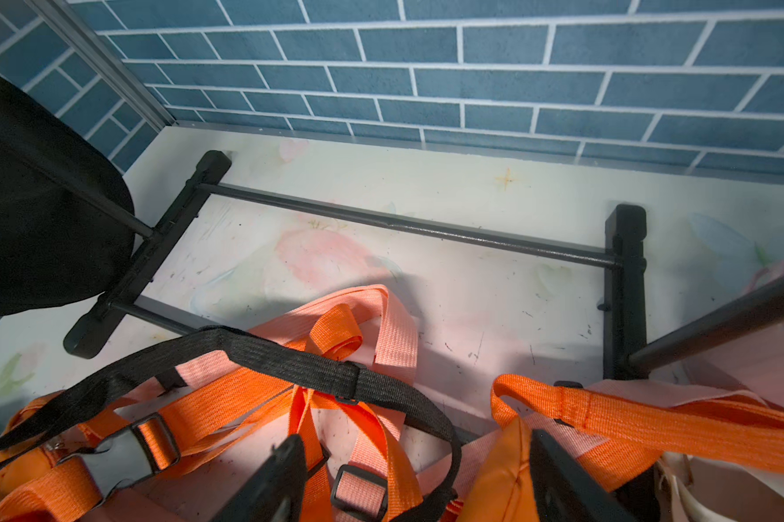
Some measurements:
- If the orange strap at (729,429) is towed to the right on screen, is it being pulled toward the black strap at (341,379)? Return JSON.
- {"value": "no"}
- Should a gripper that must stay clear of the black strap at (341,379) avoid moving right from the orange strap at (729,429), as seen by the camera? Return JSON.
- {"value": "no"}
